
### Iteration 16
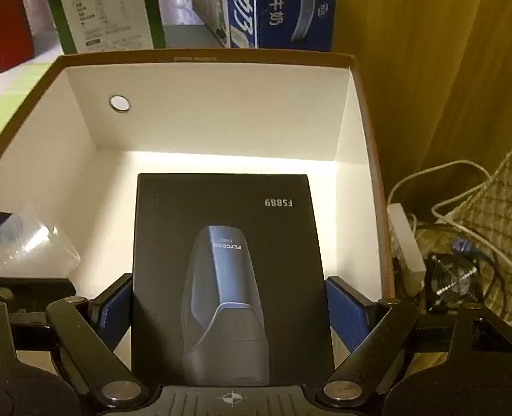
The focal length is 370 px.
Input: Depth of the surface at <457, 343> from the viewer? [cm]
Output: 7.0 cm
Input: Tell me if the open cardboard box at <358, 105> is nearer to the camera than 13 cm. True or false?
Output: false
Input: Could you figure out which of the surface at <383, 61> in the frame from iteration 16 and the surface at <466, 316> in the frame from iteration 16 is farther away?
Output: the surface at <383, 61> in the frame from iteration 16

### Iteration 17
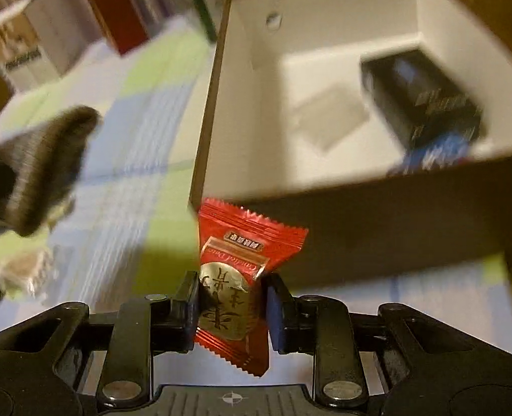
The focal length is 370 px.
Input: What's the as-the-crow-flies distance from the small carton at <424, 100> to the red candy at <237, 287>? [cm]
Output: 27.7 cm
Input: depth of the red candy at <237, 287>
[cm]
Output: 12.1 cm
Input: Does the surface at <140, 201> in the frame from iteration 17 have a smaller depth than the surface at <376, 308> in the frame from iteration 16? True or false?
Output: false
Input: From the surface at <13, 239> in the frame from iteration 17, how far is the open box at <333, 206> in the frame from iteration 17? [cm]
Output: 41.5 cm

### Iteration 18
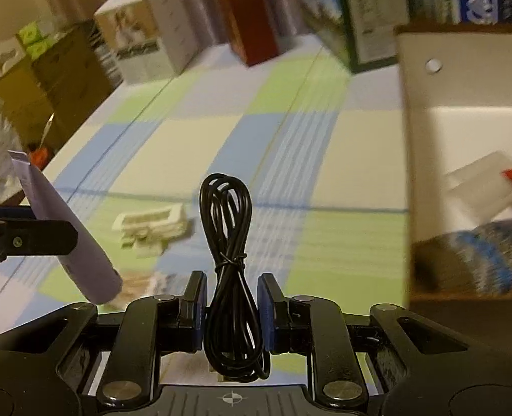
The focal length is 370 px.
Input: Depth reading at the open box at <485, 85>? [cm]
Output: 38.7 cm
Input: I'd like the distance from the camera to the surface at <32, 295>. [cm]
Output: 39.6 cm
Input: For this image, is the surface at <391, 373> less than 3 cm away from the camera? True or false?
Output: false
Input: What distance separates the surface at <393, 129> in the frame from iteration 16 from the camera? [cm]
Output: 64.0 cm
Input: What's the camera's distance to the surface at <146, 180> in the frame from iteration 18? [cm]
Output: 49.9 cm
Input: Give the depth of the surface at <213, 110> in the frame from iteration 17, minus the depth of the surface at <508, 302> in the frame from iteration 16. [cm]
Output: -24.1 cm
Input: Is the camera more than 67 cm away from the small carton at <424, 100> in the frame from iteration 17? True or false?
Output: false
